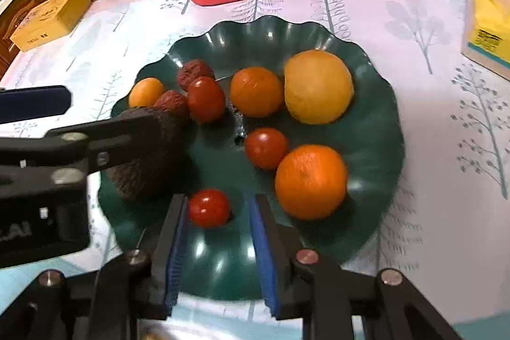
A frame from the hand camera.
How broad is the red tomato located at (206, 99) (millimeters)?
29

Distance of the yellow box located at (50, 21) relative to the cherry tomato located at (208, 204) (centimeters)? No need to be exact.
46

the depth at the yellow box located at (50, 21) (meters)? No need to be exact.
0.42

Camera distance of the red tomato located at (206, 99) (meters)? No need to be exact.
0.22

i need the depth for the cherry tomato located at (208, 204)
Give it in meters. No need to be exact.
0.18

